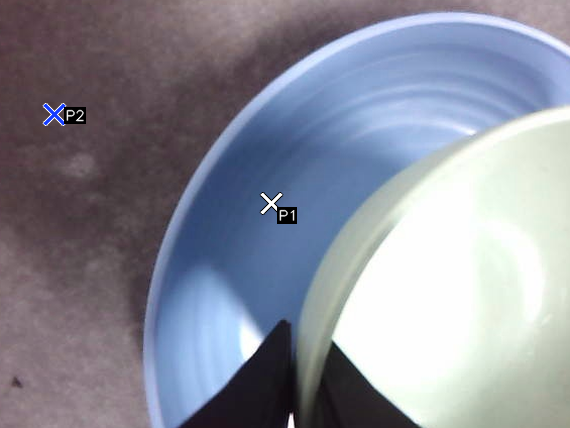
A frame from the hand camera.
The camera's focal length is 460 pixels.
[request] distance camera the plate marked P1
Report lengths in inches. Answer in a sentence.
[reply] The camera depth at the plate marked P1 is 6 inches.
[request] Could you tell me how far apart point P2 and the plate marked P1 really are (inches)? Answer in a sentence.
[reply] The Euclidean distance from point P2 to the plate marked P1 measures 3 inches.
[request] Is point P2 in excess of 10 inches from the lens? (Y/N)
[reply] N
